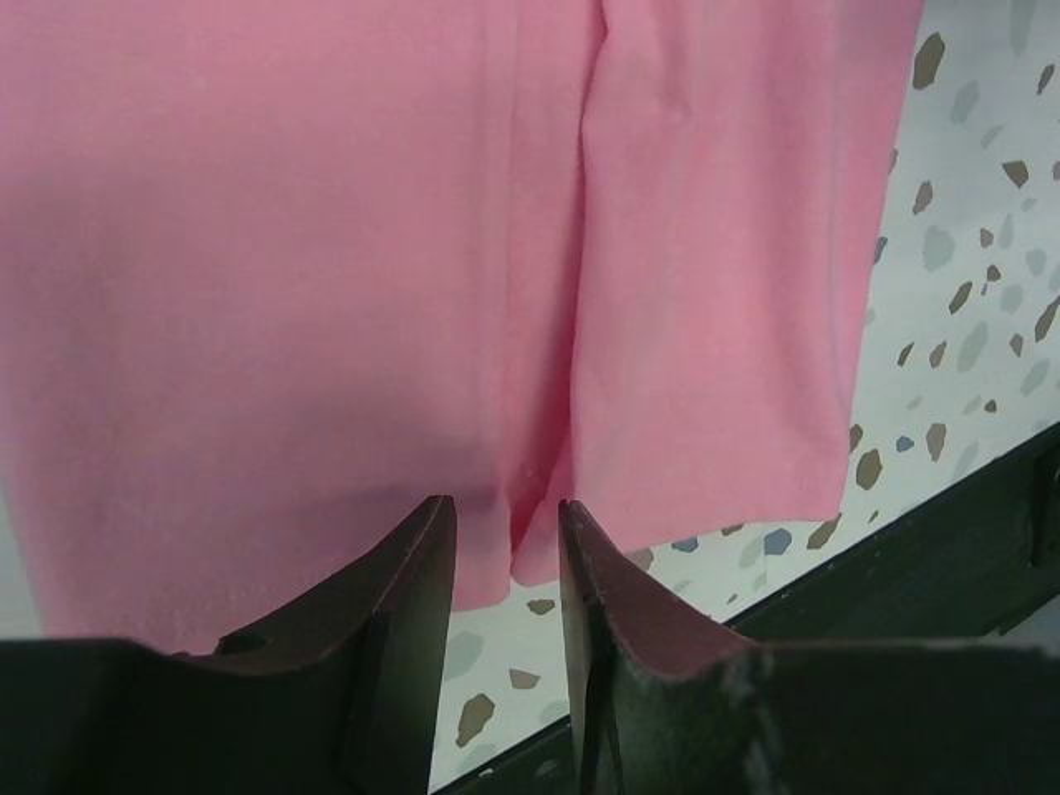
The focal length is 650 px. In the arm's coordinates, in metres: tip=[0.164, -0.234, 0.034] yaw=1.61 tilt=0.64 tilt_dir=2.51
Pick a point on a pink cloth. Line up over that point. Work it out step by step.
Pink cloth: at (343, 260)
Spot straight below the gripper: (468, 465)
Offset right in the image ≈ -0.027 m
Offset up in the image ≈ 0.054 m
Image right, in the arm's axes = (cos(yaw), sin(yaw)) = (cos(1.61), sin(1.61)) = (-0.039, 0.999)
Image up, in the arm's axes = (-sin(yaw), cos(yaw)) = (-0.999, -0.039)
Move = offset right × image right + offset up × image up = -0.027 × (-0.039, 0.999) + 0.054 × (-0.999, -0.039) = (-0.053, -0.029) m
Goal = tip + move = (0.164, -0.234) + (-0.053, -0.029) = (0.111, -0.263) m
Distance to move = √((-0.053)² + (-0.029)²) = 0.060 m
Lined up before moving (within 0.02 m)? 0.060 ≥ 0.02, so no
